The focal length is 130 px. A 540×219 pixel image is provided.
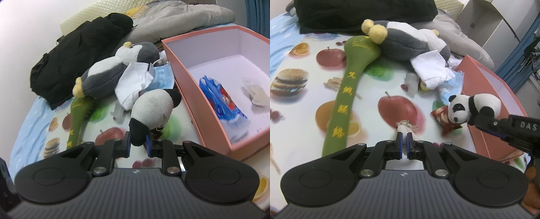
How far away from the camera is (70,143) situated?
11.43 inches

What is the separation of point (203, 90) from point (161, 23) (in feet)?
1.559

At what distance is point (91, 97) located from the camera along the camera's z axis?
39.5cm

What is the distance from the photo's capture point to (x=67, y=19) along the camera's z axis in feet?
4.515

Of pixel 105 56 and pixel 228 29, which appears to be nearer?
pixel 228 29

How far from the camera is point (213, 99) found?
0.637 ft

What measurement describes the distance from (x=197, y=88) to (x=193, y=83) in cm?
1.5

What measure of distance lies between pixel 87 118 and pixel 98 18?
0.488 m

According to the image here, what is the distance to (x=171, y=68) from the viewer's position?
1.009 ft

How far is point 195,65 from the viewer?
0.379m

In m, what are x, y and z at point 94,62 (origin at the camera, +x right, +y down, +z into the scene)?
(-0.184, -0.182, 0.499)

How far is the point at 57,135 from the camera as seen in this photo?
15.43 inches

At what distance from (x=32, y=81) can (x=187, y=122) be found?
75.5 cm

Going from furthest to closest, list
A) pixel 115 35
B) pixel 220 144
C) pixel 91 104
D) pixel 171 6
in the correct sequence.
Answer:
pixel 171 6
pixel 115 35
pixel 91 104
pixel 220 144

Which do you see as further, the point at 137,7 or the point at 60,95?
the point at 137,7

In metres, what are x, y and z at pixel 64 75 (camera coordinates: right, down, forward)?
(-0.338, -0.134, 0.501)

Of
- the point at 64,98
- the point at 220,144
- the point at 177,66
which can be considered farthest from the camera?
the point at 64,98

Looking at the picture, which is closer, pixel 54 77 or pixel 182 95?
pixel 182 95

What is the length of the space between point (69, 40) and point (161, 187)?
73.2 centimetres

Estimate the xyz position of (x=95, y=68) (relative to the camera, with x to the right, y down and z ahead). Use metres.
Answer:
(-0.136, -0.120, 0.383)

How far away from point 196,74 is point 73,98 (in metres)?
0.510

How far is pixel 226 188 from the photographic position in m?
0.035

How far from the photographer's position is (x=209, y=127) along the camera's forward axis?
0.452ft
